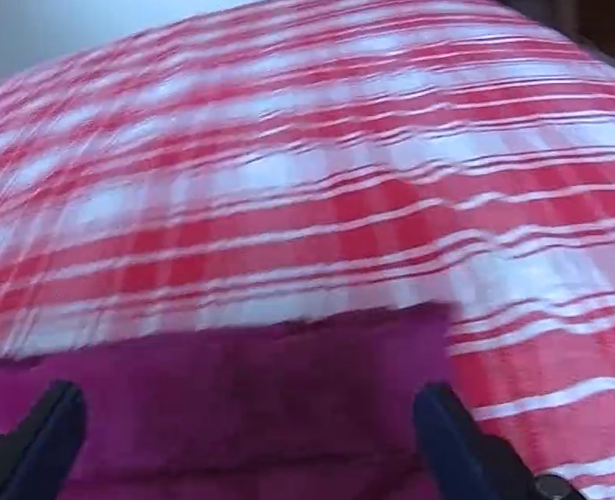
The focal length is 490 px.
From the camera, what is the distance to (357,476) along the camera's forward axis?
18.9 cm

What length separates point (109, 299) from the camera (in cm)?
33.3

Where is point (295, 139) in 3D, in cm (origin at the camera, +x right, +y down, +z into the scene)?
(-1.1, -10.5, 45.9)

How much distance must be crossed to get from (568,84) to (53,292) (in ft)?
1.81

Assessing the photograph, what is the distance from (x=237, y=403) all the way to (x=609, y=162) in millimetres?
341

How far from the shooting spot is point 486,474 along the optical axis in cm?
7.6

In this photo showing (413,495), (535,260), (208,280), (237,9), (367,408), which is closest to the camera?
(413,495)

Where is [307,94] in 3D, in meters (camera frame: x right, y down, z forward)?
(0.003, -0.179, 0.546)

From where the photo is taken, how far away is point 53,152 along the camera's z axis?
1.913 ft

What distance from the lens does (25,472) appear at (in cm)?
6.8

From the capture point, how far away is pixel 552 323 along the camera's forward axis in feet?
0.79

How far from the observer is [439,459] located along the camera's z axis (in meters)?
0.09

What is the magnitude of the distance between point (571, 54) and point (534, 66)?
90mm

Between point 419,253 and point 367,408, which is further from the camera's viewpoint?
point 419,253

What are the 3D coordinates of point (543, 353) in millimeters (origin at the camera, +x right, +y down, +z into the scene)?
(124, 52, 229)

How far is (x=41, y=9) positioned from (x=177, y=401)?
7.394 ft

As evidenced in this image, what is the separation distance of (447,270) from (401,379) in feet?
0.31

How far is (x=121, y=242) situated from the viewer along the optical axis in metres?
0.38

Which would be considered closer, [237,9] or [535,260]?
[535,260]

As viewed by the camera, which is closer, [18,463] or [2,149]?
[18,463]

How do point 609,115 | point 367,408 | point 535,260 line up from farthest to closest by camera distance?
point 609,115, point 535,260, point 367,408

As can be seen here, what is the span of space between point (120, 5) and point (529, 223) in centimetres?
210.3

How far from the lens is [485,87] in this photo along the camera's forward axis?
482 mm
